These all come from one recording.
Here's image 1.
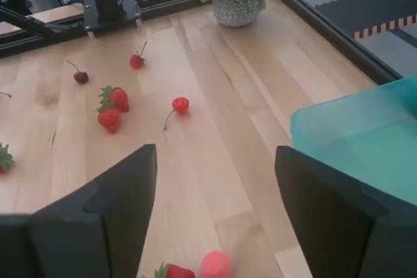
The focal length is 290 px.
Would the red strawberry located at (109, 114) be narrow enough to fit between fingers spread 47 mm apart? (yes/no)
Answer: yes
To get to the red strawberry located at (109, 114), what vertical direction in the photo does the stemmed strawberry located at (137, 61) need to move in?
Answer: down
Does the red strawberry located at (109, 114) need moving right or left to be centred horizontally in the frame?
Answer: right
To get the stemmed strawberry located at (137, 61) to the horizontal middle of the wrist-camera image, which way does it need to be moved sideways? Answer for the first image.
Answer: right
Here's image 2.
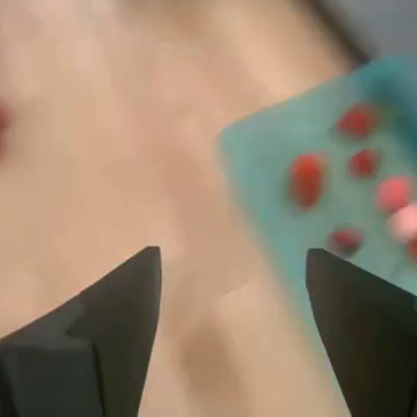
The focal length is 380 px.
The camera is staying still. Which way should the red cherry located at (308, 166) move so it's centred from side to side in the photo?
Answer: left
